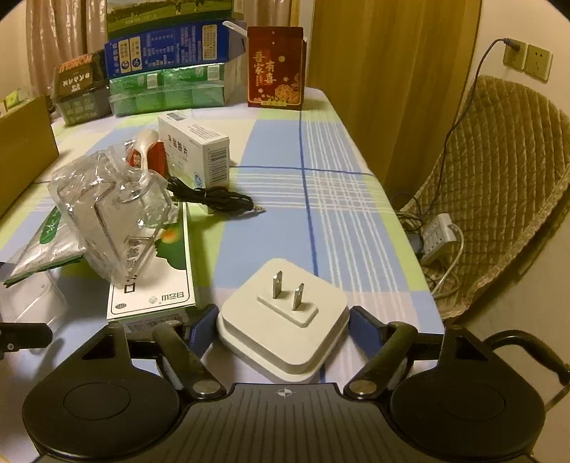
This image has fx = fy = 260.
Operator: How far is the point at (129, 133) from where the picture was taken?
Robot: About 15.4 in
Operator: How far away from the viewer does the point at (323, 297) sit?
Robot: About 5.1 in
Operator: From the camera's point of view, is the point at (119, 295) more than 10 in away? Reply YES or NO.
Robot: NO
